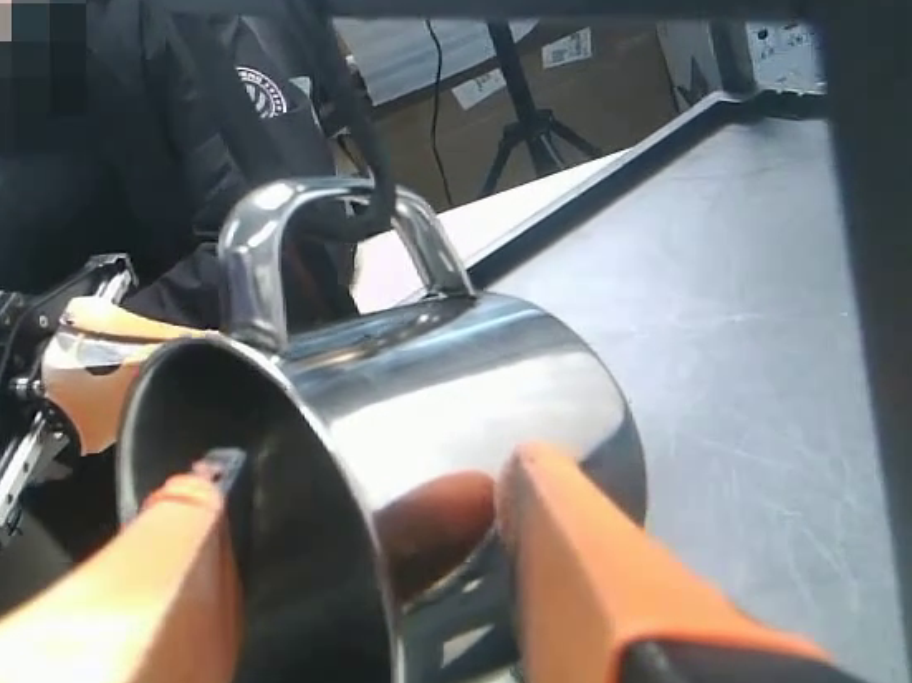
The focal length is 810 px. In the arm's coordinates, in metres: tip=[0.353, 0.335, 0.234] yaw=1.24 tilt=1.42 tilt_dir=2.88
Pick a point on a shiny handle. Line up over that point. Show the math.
Shiny handle: at (252, 234)
Spot straight below the gripper: (384, 507)
Gap right in the picture ≈ -0.011 m
Gap up in the picture ≈ 0.038 m
Picture right, in the arm's axes = (cos(yaw), sin(yaw)) = (cos(1.24), sin(1.24)) = (0.325, 0.946)
Picture up, in the arm's axes = (-sin(yaw), cos(yaw)) = (-0.946, 0.325)
Move = gap right × picture right + gap up × picture up = -0.011 × (0.325, 0.946) + 0.038 × (-0.946, 0.325) = (-0.040, 0.002) m
Goal = tip + move = (0.353, 0.335) + (-0.040, 0.002) = (0.313, 0.337) m
Distance to move = √((-0.040)² + 0.002²) = 0.040 m
Lined up before moving (within 0.02 m)? 0.040 ≥ 0.02, so no
